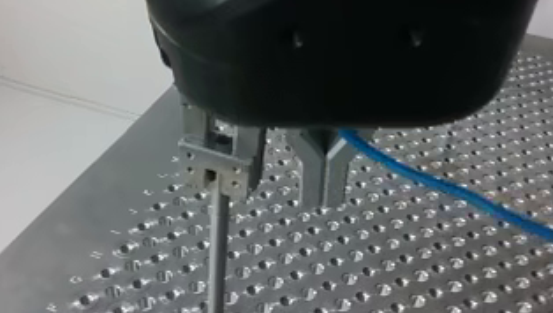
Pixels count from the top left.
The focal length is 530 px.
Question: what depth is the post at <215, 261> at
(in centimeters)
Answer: 25 centimeters

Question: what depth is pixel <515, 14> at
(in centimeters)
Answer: 8 centimeters

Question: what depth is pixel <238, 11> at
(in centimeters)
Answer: 8 centimeters

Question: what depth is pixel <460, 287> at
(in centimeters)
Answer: 32 centimeters

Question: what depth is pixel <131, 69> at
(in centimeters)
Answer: 148 centimeters

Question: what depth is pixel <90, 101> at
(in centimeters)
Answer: 159 centimeters

